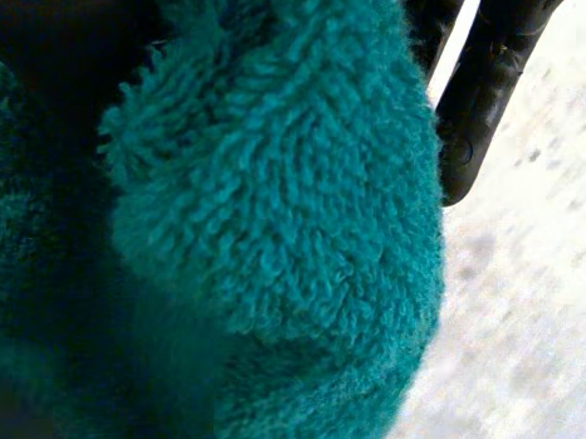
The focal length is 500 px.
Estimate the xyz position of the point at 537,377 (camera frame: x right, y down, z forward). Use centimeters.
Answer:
(23.0, 14.9, 47.3)

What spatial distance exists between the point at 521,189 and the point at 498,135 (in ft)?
0.20

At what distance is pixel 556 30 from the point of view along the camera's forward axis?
0.53 metres

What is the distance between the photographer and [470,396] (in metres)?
0.48

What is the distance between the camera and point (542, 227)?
1.624 feet

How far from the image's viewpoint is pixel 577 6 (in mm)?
531

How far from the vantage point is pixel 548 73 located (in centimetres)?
52.1

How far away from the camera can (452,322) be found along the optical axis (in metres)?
0.49

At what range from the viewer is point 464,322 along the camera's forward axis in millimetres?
487

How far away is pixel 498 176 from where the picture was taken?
0.51 meters

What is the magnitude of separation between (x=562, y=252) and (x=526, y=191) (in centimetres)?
6.8

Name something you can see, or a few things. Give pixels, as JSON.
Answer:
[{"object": "teal cloth", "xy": [270, 211]}]

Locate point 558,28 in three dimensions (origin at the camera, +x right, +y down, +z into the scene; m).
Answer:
(0.291, -0.209, 0.528)
